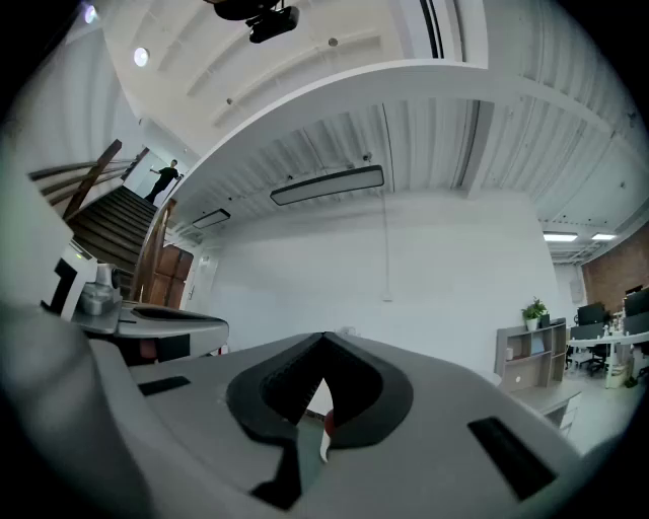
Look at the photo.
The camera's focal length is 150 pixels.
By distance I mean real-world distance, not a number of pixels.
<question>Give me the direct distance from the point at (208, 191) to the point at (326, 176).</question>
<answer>2.1 meters</answer>
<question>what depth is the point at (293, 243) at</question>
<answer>2.1 meters</answer>
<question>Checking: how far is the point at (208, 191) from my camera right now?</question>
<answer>2.0 meters</answer>
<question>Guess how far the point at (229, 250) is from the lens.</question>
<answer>2.7 meters</answer>
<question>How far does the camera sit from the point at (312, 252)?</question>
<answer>1.9 meters</answer>
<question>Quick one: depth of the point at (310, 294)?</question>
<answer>1.7 meters</answer>
